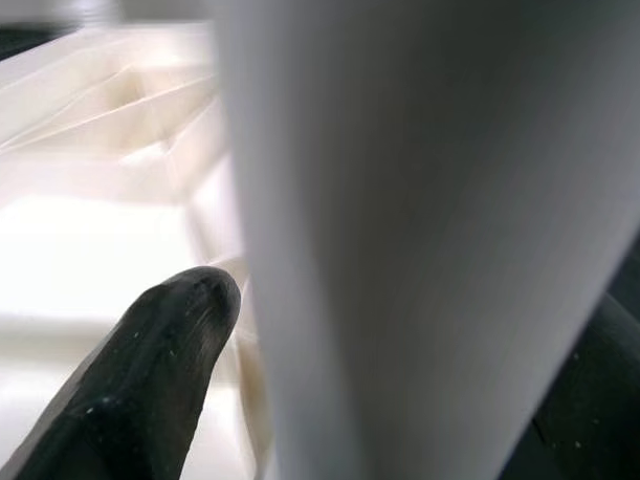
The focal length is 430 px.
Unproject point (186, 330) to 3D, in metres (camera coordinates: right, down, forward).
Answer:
(-0.023, 0.016, 0.074)

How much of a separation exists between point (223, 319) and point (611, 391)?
7.1cm

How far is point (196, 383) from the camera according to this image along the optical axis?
7.7 centimetres

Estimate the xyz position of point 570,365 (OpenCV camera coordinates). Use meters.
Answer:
(0.042, 0.021, 0.071)

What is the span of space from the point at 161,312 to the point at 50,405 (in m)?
0.020

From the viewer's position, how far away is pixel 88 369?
62 millimetres

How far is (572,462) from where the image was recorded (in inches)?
2.82

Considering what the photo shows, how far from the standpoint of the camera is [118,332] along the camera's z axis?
68 millimetres

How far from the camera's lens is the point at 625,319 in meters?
0.070

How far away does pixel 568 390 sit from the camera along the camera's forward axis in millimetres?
72

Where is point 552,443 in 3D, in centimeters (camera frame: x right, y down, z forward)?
(4.1, 3.6, 7.5)

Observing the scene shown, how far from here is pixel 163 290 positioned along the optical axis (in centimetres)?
7.9

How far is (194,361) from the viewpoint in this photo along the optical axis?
76 mm

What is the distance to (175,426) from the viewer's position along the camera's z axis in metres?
0.069
